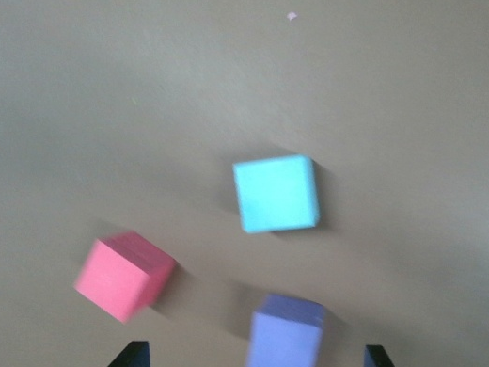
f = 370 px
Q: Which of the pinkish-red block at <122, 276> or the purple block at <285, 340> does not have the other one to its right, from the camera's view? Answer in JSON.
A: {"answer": "the purple block"}
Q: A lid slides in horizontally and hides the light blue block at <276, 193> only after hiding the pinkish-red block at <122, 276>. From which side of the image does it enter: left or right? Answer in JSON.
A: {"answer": "left"}
